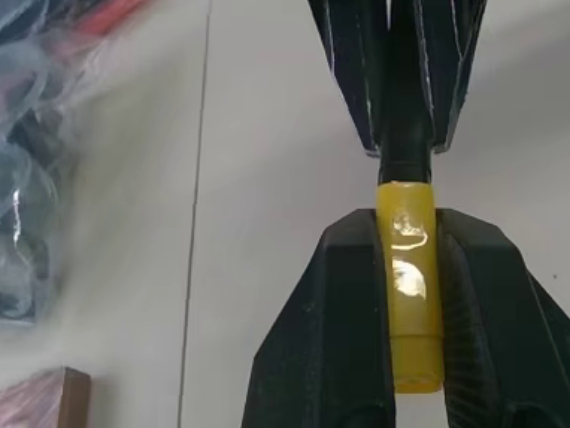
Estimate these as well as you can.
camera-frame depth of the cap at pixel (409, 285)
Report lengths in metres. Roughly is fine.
0.09 metres.
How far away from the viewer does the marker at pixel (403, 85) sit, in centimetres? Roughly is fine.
11 centimetres.
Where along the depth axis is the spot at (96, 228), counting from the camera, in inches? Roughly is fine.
14 inches.
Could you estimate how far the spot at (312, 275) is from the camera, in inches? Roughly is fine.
3 inches.
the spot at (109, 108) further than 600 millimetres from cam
No.
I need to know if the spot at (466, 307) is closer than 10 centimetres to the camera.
Yes.
